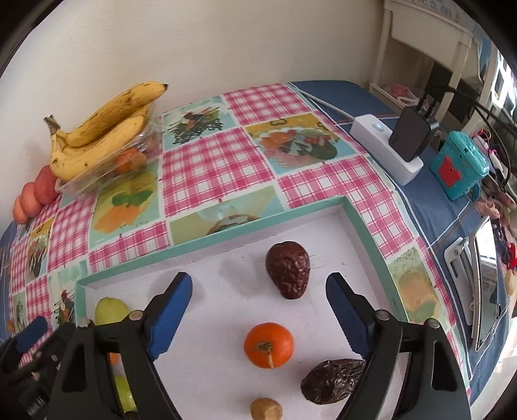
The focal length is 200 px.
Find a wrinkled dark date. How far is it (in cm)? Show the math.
Location: (288, 270)
Edge pixels: (287, 241), (287, 299)
Span in the image = 299 - 241 = 58 px
Physical span ≈ 4.4 cm
Depth = focal length · physical span / span in the image = 200 · 4.4 / 58 = 15.2 cm
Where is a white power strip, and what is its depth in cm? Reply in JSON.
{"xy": [385, 147], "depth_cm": 20.4}
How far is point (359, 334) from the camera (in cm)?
6.3
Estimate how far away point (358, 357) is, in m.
0.12
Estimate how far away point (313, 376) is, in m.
0.10
